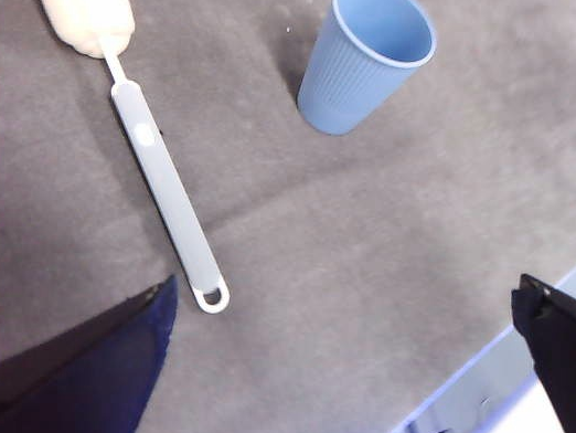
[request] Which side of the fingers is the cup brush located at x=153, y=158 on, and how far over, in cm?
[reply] Estimate: 12.6 centimetres left.
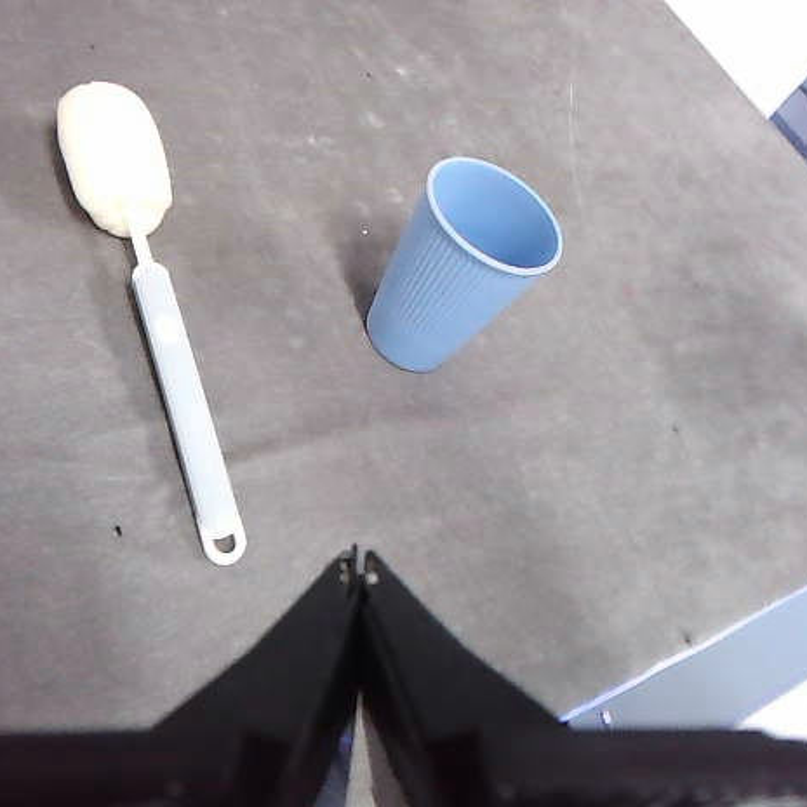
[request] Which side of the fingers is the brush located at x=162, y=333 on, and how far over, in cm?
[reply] Estimate: 9.8 centimetres left.
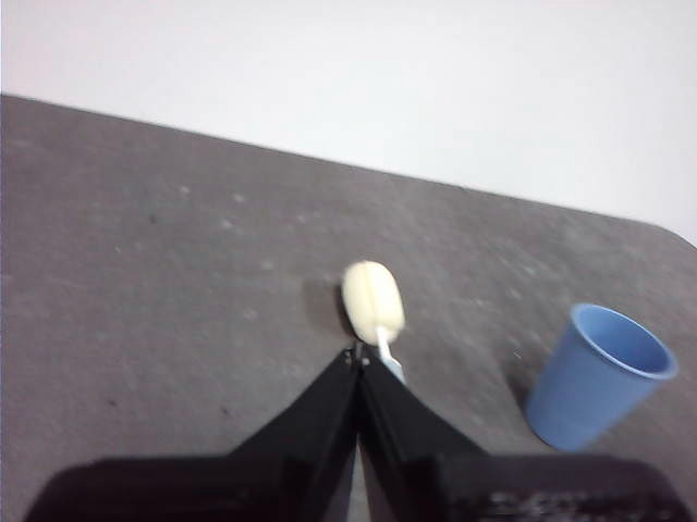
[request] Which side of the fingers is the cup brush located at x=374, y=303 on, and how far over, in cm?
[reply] Estimate: 1.5 centimetres right.
